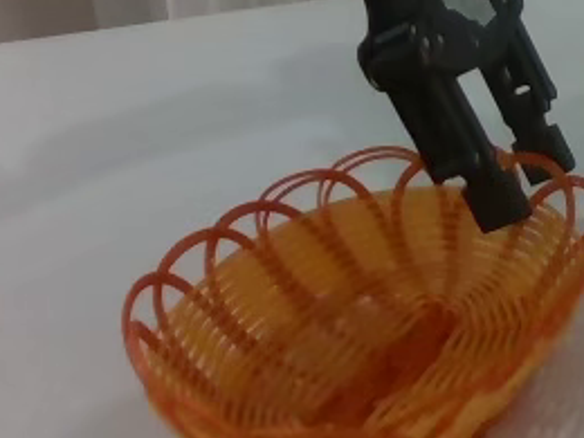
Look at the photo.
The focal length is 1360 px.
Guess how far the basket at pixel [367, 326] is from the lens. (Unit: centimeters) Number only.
44.0

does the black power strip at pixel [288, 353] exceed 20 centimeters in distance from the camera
not in frame

